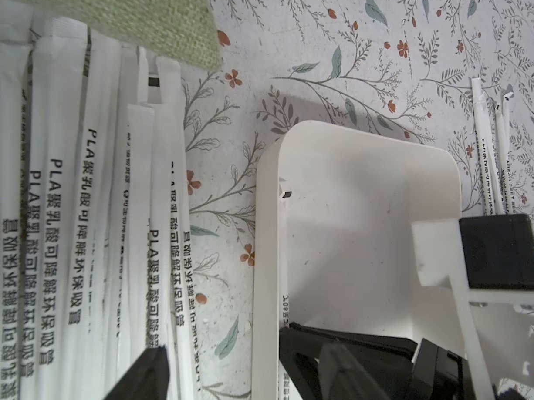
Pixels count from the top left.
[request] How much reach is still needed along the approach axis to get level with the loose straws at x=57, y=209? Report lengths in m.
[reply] 0.064 m ahead.
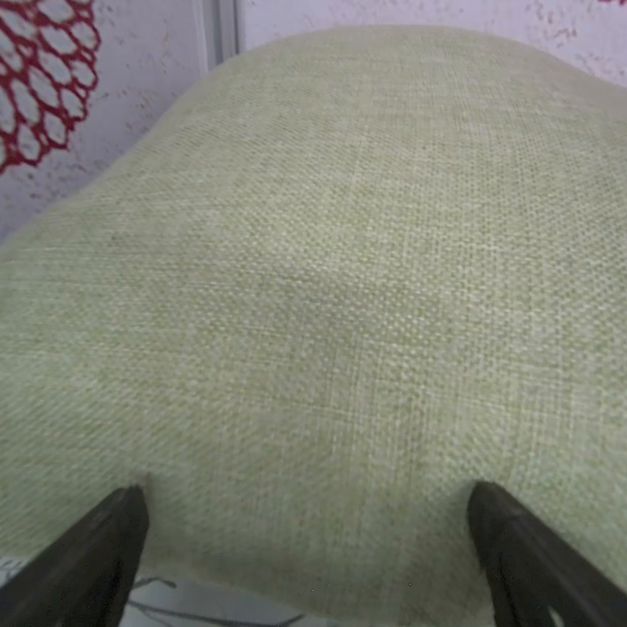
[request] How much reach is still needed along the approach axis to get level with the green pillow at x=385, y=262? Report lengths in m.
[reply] 0.039 m ahead.
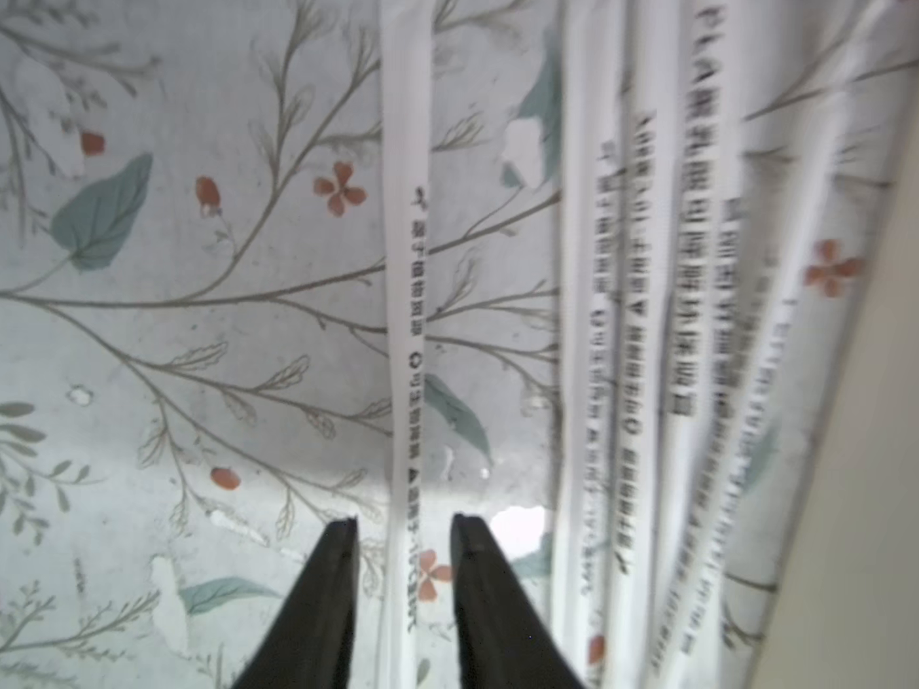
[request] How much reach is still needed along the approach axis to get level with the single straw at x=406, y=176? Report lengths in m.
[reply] 0.043 m ahead.
